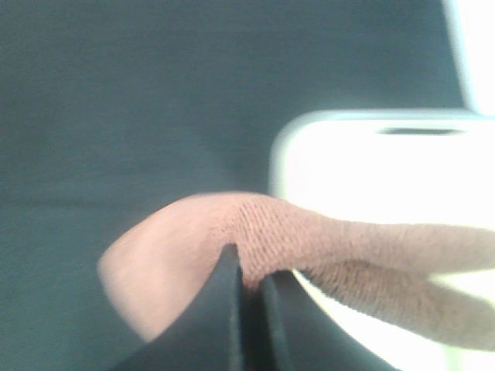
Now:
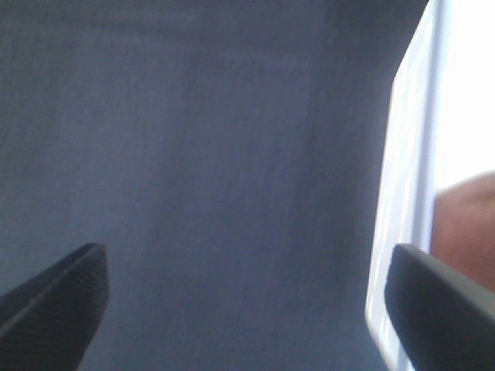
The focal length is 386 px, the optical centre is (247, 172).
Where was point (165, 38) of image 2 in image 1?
[82, 212]
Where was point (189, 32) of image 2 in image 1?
[104, 205]
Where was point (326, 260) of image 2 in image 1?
out of view
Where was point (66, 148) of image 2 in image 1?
out of view
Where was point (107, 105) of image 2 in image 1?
[24, 284]
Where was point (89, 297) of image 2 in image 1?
on the gripper
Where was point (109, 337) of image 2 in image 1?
out of view
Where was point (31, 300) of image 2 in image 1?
on the gripper
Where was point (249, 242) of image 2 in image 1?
out of view
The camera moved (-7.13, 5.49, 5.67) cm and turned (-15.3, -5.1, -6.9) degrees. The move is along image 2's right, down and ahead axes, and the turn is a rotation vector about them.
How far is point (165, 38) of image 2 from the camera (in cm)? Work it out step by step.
Match in image 1: (82, 212)
Lens distortion: small
With the camera's turn undone = (82, 212) rotated by (15.3, 5.1, 6.9) degrees = (122, 91)
Disparity in y = 91 − 38 = 53 px
Pixels from centre = 91 − 172 = -81 px
Depth = (focal length × move down − pixels from centre × move ahead) / disparity = (386 × 5.49 − (-81) × 5.67) / 53 = (2119.14 − (-459.27)) / 53 = 2578.41 / 53 = 48.6 cm
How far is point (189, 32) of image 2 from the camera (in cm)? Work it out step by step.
Match in image 1: (104, 205)
Lens distortion: small
With the camera's turn undone = (104, 205) rotated by (15.3, 5.1, 6.9) degrees = (143, 86)
Disparity in y = 86 − 32 = 54 px
Pixels from centre = 86 − 172 = -86 px
Depth = (focal length × move down − pixels from centre × move ahead) / disparity = (386 × 5.49 − (-86) × 5.67) / 54 = (2119.14 − (-487.62)) / 54 = 2606.76 / 54 = 48.3 cm
